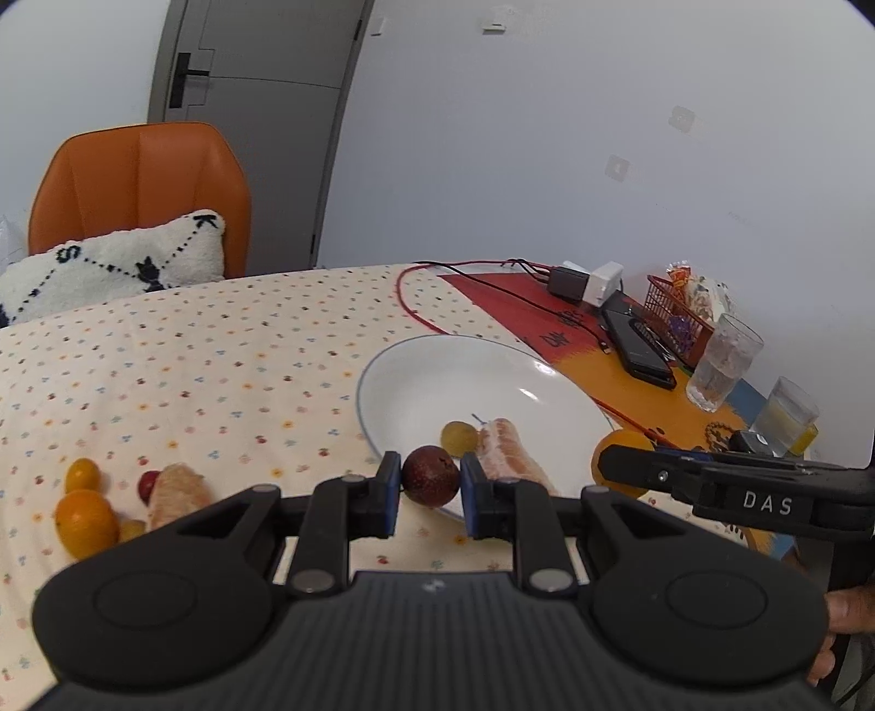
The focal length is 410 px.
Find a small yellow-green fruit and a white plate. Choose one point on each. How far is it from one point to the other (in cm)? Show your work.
Small yellow-green fruit: at (458, 435), depth ≈ 27.8 cm
White plate: at (427, 372), depth ≈ 33.9 cm
Difference in the image plane ≈ 4.8 cm
Depth difference = 33.9 - 27.8 = 6.1 cm
Straight-line distance = √(difference in the image plane² + depth difference²) = √(4.8² + 6.1²) = 7.8 cm
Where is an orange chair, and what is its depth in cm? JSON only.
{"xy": [137, 186], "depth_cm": 59.5}
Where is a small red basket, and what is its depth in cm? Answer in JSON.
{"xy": [676, 318], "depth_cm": 62.0}
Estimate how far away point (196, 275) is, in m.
0.643
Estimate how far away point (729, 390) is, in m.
0.447
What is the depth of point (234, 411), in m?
0.273
